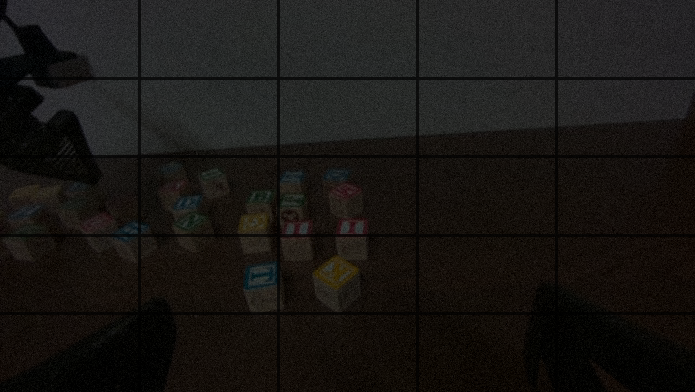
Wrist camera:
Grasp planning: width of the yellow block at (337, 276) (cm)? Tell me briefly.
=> The physical width of the yellow block at (337, 276) comes out to 4.5 cm.
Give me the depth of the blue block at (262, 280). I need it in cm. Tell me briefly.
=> Looking through the camera, the blue block at (262, 280) is about 30.2 cm away.
